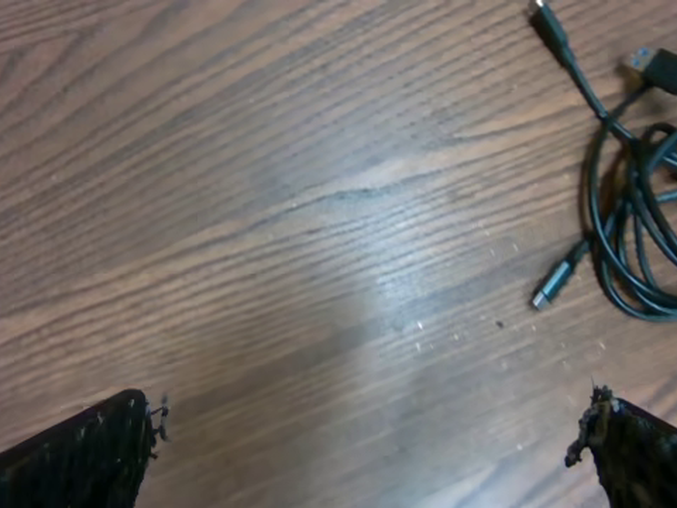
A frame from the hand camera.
what depth is pixel column 107, row 294 at
Use inches. ~9.1 inches
Give me the range from the camera to pixel column 377, row 48. Use inches. ~9.6 inches
Estimate how far from the lens pixel column 330, row 254 is. Use inches. ~9.2 inches
How far does pixel column 107, row 294 sit from pixel column 244, row 435? Use inches. ~3.7 inches
Is pixel column 485, row 487 out past 20 inches from the camera? no
In this image, is pixel column 413, row 411 over 4 inches away from the camera? yes
How far is pixel column 559, row 275 from me, looking through this camera? Use inches. ~8.9 inches
